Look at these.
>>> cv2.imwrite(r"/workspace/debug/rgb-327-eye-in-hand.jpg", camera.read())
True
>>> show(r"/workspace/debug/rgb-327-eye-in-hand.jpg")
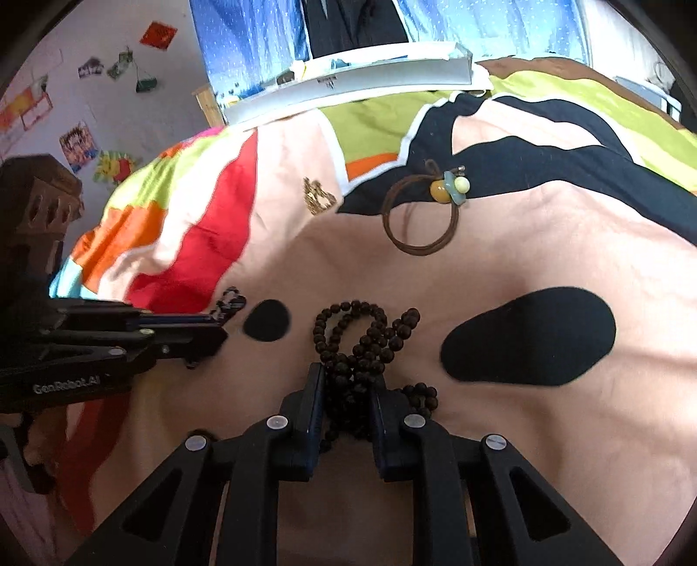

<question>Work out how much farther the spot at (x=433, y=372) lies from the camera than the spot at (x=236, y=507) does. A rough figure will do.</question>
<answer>7 cm.</answer>
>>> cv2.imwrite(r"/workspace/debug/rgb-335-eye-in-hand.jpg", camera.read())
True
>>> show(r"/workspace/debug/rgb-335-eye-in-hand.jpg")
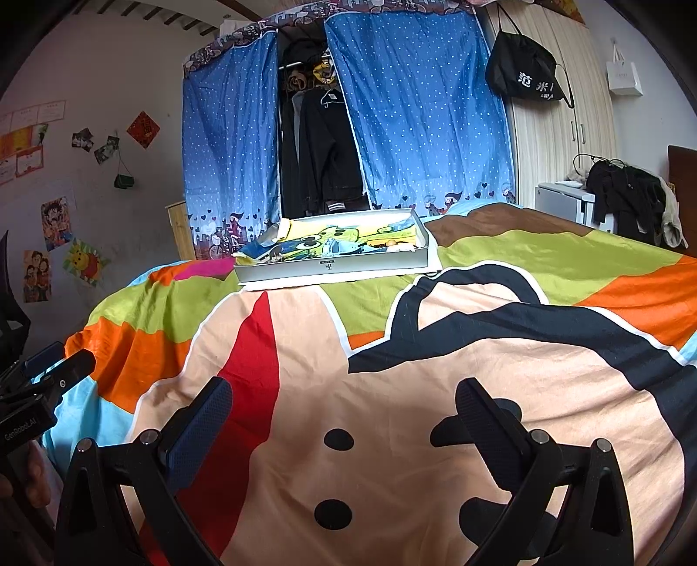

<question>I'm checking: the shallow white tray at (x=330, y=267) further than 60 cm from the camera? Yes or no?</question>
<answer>No.</answer>
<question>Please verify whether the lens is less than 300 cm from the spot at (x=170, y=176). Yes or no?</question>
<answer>Yes.</answer>
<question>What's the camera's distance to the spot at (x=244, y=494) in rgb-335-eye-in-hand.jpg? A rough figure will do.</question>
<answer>17 cm.</answer>
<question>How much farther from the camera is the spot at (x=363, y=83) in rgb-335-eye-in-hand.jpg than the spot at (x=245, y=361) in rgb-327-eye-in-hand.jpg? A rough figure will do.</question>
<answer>71 cm.</answer>
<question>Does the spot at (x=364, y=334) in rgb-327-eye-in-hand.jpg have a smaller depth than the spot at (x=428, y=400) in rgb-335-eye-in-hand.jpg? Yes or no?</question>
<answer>Yes.</answer>
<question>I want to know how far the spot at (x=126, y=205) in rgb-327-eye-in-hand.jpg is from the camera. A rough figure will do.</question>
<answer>43 cm.</answer>
